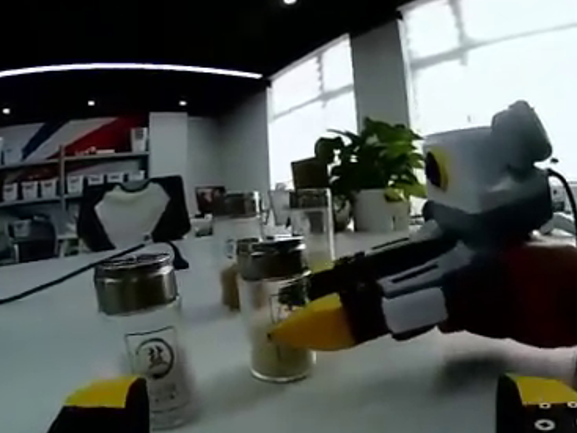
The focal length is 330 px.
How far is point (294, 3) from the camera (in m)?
2.794
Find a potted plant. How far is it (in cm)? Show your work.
Pixel: (371, 162)
Opposite edges: (360, 131), (399, 214)
Span in pixels = √((399 − 360)² + (214 − 131)²) = 92 px
Physical span ≈ 29.4 cm
Distance = focal length × physical span / span in pixels = 330 × 29.4 / 92 = 105.5 cm
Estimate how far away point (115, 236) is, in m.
1.052
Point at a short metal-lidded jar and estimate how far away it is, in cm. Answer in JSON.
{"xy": [271, 265], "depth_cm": 18.2}
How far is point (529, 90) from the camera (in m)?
1.873
